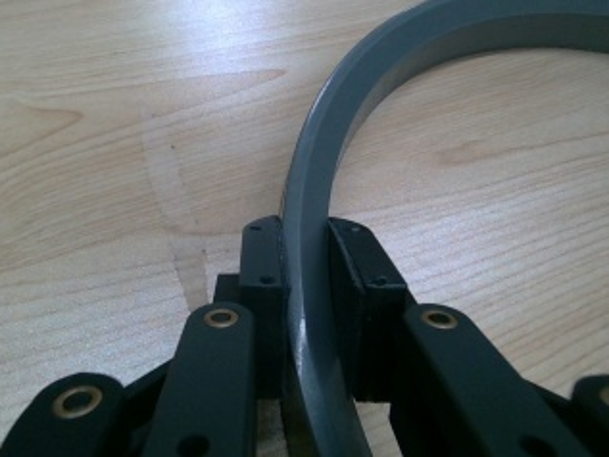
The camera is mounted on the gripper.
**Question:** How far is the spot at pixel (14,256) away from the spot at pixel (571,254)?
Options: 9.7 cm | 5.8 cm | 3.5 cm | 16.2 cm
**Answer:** 16.2 cm

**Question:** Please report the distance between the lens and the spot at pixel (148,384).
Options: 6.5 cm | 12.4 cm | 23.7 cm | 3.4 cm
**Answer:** 6.5 cm

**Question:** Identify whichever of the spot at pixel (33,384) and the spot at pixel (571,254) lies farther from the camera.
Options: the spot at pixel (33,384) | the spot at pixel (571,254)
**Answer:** the spot at pixel (571,254)

